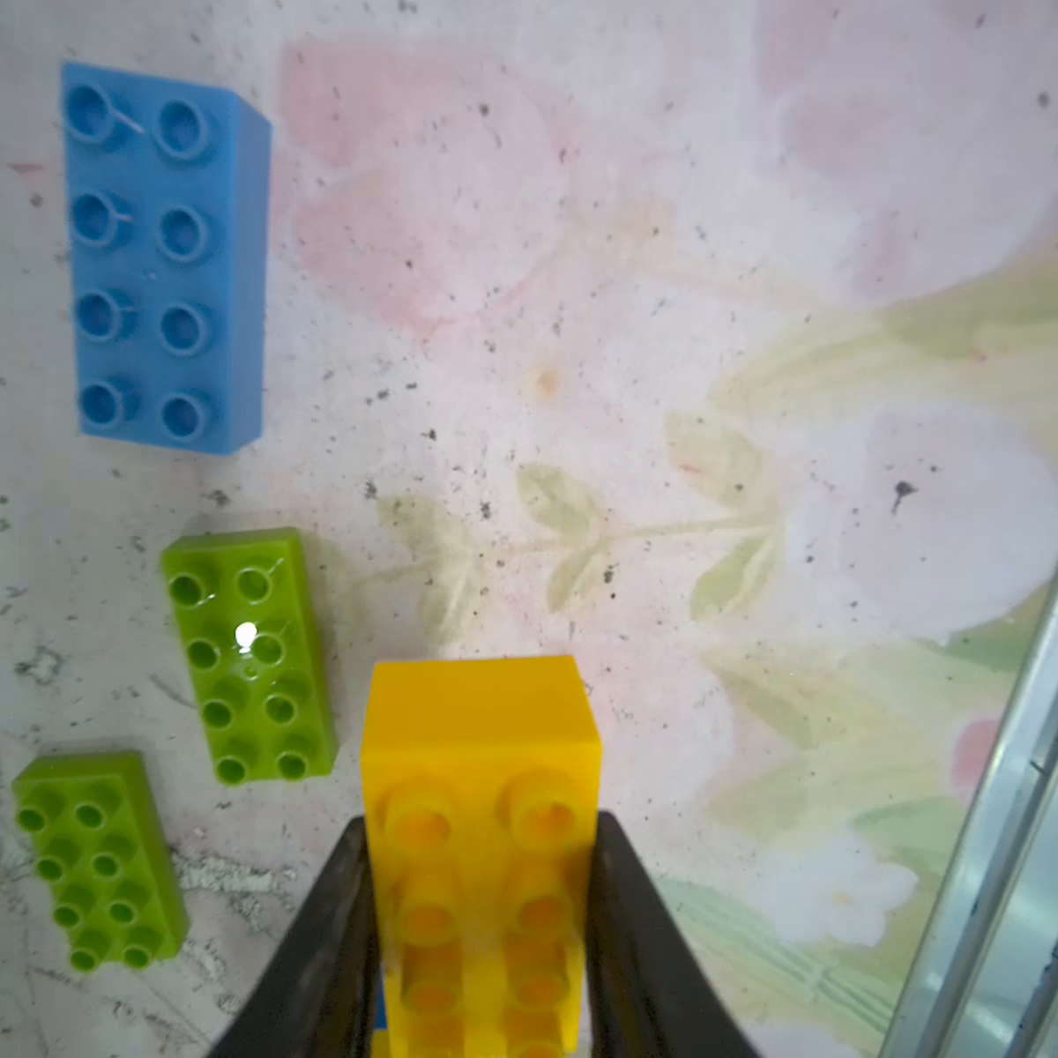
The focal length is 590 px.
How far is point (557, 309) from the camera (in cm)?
13.5
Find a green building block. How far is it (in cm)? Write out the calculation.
Location: (85, 799)
Edges: (68, 756), (131, 967)
Size in pixels = √((131 - 68)² + (967 - 756)²) = 220 px
Actual size ≈ 6.3 cm
Distance = focal length × actual size / size in pixels = 590 × 6.3 / 220 = 16.9 cm
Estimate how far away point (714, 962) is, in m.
0.192
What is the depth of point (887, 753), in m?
0.168
